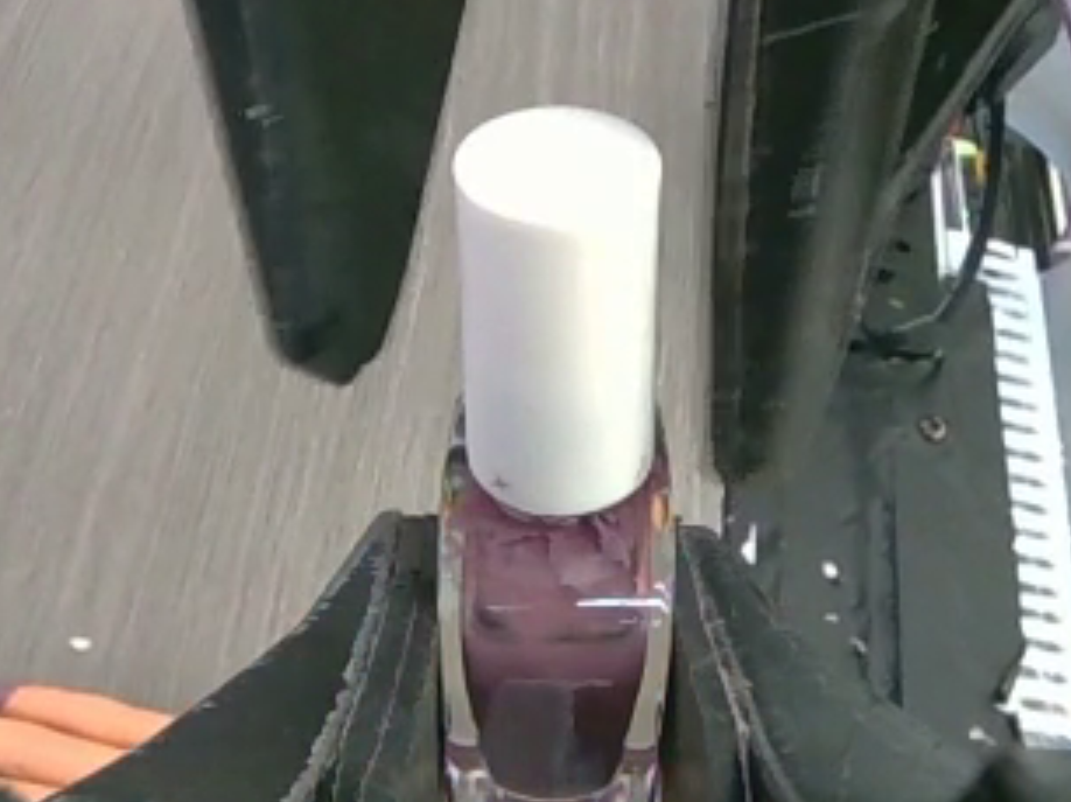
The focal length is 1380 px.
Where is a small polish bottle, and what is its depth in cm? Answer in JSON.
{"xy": [558, 537], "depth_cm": 11.5}
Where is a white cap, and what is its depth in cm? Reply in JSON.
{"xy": [558, 187], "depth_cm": 9.8}
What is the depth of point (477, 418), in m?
0.11
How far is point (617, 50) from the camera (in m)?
0.58
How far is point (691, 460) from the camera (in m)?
0.47
